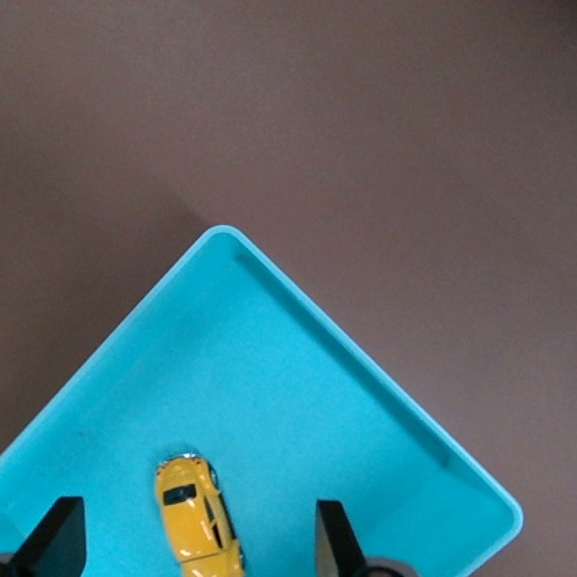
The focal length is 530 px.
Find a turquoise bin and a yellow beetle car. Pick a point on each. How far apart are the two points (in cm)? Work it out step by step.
Turquoise bin: at (227, 368), depth ~ 40.0 cm
Yellow beetle car: at (202, 539), depth ~ 38.5 cm
Offset in the image plane ~ 12.5 cm
Depth offset = 40.0 - 38.5 = 1.5 cm
Total distance = sqrt(offset in the image plane**2 + depth offset**2) = sqrt(12.5**2 + 1.5**2) = 12.6 cm
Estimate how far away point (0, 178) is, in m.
0.402
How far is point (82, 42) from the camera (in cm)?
38.3
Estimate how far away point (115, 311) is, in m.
0.404
